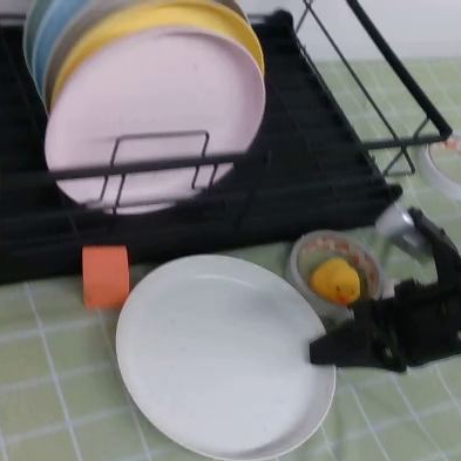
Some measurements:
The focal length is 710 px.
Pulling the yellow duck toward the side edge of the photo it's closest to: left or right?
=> right
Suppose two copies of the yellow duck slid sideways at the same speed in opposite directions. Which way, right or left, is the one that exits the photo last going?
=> left
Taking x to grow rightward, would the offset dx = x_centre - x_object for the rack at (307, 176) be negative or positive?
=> negative
